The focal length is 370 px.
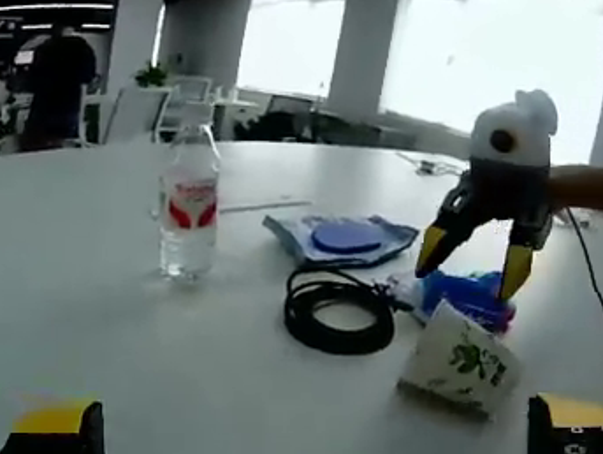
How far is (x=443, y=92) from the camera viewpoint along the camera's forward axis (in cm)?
256.7

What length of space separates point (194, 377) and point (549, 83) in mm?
2636

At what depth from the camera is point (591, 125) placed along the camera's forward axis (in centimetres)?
175.9

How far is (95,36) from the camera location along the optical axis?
4908 mm

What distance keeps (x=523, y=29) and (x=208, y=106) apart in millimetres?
2668

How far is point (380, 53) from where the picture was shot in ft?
9.64

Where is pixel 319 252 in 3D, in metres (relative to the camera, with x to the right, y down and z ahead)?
(0.023, 0.032, 0.472)

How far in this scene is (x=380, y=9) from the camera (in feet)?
9.40

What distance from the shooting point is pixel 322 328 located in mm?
312

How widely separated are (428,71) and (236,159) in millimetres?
2300

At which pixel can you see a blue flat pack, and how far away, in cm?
[340,238], 51.0 cm

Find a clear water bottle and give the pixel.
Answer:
[188, 205]

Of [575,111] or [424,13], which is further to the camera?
[424,13]

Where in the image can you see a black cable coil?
(340,310)

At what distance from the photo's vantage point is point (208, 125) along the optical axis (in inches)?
12.68

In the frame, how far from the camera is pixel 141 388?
224 mm

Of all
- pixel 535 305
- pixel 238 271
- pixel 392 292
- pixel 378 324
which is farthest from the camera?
pixel 535 305

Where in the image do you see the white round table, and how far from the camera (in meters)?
(58, 342), 0.242 meters

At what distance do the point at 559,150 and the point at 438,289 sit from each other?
2266 mm

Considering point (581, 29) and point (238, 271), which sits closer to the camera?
point (238, 271)

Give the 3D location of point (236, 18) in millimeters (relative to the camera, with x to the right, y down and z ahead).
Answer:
(-896, -2882, 4511)
